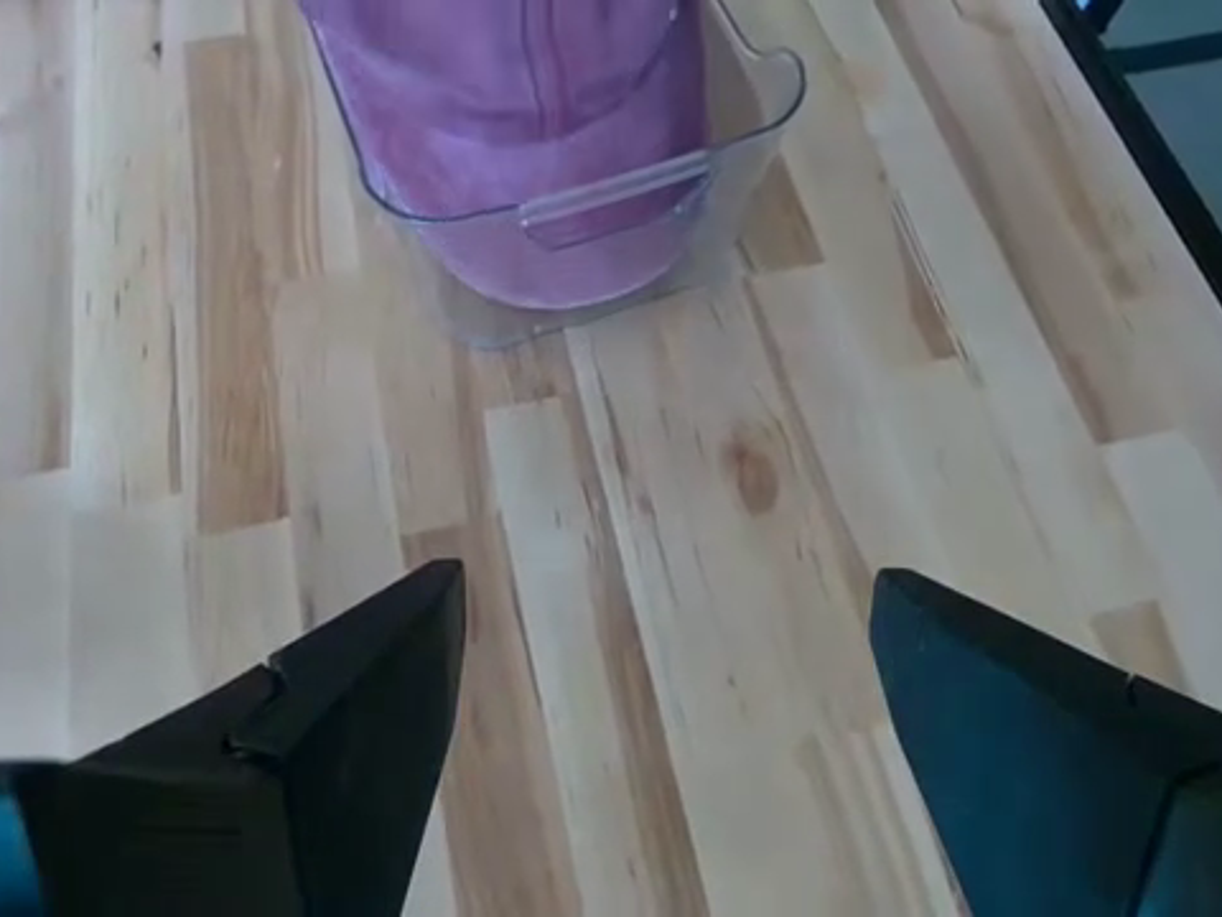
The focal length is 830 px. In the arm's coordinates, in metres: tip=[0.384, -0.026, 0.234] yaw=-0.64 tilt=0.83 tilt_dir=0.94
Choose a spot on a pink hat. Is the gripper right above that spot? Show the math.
Pink hat: pixel (515, 98)
Spot straight below the gripper: (651, 795)
Gap right in the picture ≈ -0.047 m
Gap up in the picture ≈ 0.224 m
Picture right, in the arm's axes = (cos(yaw), sin(yaw)) = (cos(-0.64), sin(-0.64)) = (0.802, -0.597)
Picture up, in the arm's axes = (-sin(yaw), cos(yaw)) = (0.597, 0.802)
Move = gap right × picture right + gap up × picture up = -0.047 × (0.802, -0.597) + 0.224 × (0.597, 0.802) = (0.096, 0.208) m
Goal = tip + move = (0.384, -0.026) + (0.096, 0.208) = (0.480, 0.182) m
Distance to move = √(0.096² + 0.208²) = 0.229 m
Lined up (within 0.02 m)? 0.229 ≥ 0.02, so no
